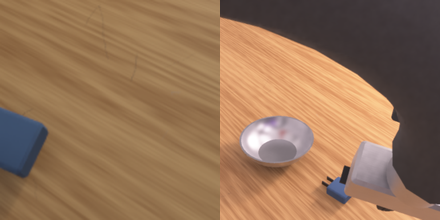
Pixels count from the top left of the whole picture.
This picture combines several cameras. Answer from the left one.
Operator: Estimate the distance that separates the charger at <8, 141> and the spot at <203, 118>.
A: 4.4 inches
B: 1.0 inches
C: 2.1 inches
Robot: A
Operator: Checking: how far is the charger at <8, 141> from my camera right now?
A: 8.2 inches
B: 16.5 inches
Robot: A
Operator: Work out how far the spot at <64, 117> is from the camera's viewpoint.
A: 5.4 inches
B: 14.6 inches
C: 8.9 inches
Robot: C
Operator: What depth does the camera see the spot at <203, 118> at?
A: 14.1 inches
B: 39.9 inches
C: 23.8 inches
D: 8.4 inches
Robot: D
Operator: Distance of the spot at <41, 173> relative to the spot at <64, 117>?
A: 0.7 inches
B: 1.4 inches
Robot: B
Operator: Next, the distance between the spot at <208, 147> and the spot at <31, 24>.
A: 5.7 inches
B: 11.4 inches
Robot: A
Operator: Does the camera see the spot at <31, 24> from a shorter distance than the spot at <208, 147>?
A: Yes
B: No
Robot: B
